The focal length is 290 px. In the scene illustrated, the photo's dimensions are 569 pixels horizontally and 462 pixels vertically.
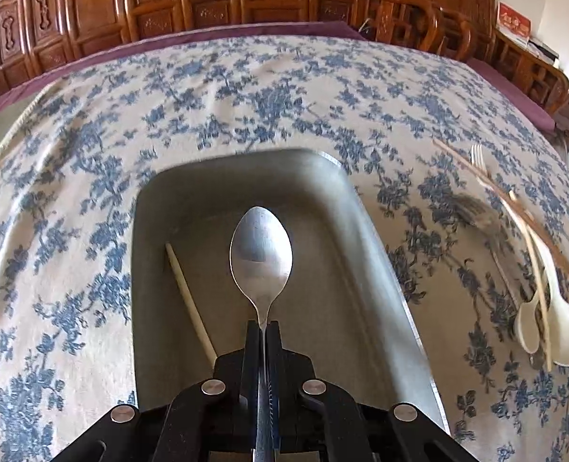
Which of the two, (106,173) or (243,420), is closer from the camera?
(243,420)

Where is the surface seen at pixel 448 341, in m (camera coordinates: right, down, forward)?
(0.113, 0.071, 0.165)

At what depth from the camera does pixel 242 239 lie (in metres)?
0.16

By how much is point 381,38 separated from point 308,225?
37.97 inches

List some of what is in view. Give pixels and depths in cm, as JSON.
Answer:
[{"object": "metal spoon", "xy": [262, 257], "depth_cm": 14.9}, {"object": "open grey tray", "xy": [322, 282], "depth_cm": 18.6}]

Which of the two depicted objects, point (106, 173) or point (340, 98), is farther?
point (340, 98)

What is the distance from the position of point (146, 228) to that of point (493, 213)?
305mm

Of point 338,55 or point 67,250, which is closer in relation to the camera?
point 67,250

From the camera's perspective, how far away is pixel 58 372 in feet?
0.43

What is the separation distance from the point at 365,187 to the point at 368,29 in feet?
3.26

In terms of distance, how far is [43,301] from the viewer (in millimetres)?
159

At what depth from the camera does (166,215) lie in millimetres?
180

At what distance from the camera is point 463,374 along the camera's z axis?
0.15m

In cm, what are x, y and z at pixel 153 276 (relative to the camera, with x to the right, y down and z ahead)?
(-7.3, 2.5, 14.9)

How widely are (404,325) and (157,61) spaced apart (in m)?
0.52

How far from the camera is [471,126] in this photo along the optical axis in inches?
13.43

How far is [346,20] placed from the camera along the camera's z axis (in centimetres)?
97.2

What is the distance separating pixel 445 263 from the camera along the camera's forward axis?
0.661 ft
